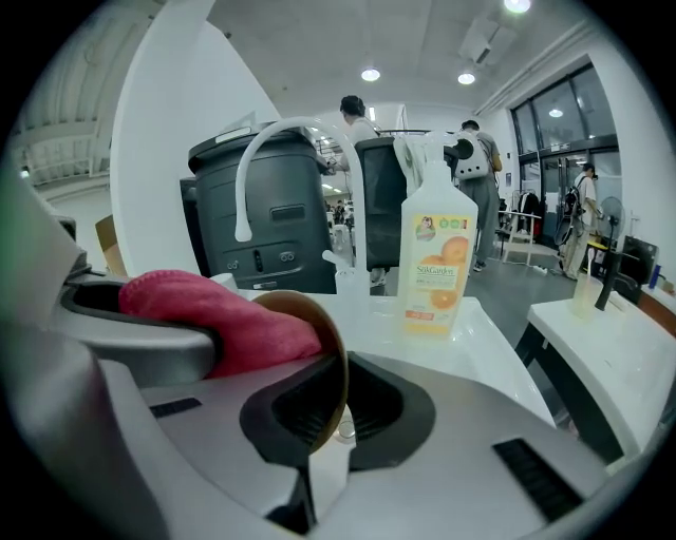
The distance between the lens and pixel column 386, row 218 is 75.7cm.
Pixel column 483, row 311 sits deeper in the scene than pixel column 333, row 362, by 16.1cm.
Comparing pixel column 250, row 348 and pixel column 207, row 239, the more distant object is pixel column 207, row 239.
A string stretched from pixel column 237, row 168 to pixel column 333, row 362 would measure 68.0cm.
